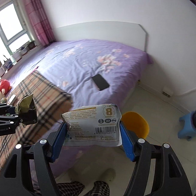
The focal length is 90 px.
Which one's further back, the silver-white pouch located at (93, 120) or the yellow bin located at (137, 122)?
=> the yellow bin
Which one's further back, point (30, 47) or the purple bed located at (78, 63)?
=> point (30, 47)
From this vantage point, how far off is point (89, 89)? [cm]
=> about 58.7 centimetres
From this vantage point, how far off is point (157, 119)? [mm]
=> about 847 millimetres
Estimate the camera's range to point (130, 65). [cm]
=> about 64.5 centimetres
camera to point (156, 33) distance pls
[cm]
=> about 53.8 centimetres
